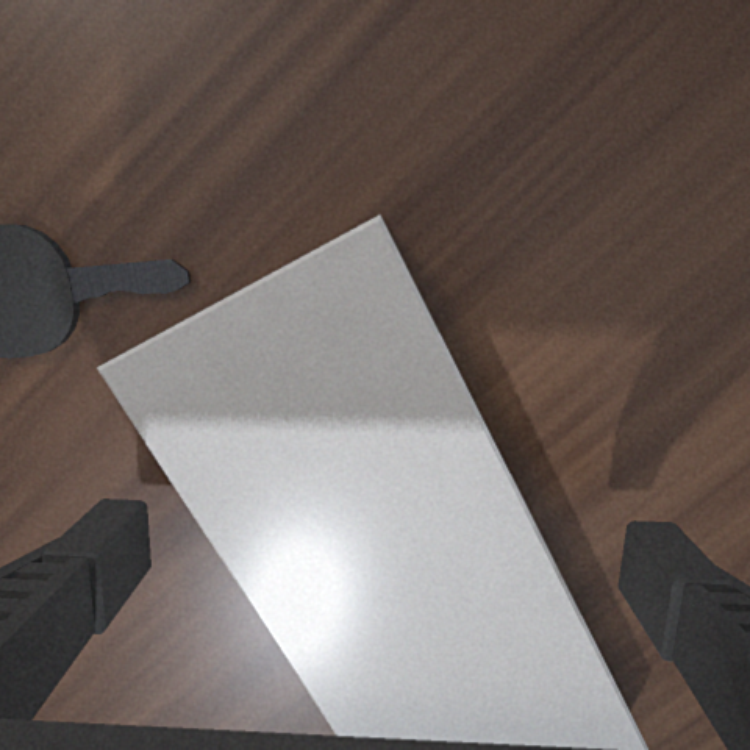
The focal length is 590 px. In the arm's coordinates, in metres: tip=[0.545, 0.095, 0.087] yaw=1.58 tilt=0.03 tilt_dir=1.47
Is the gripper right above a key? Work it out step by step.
Key: at (30, 288)
Where the gripper would land: (383, 505)
Gap right in the image ~ -0.075 m
Gap up in the image ~ 0.049 m
Image right, in the arm's axes = (cos(yaw), sin(yaw)) = (cos(1.58), sin(1.58)) = (-0.009, 1.000)
Image up, in the arm's axes = (-sin(yaw), cos(yaw)) = (-1.000, -0.009)
Move = gap right * image right + gap up * image up = -0.075 * (-0.009, 1.000) + 0.049 * (-1.000, -0.009) = (-0.048, -0.075) m
Target = tip + move = (0.545, 0.095) + (-0.048, -0.075) = (0.497, 0.020) m
Distance to move = sqrt((-0.048)**2 + (-0.075)**2) = 0.089 m
Lined up (within 0.02 m)? 0.089 >= 0.02, so no
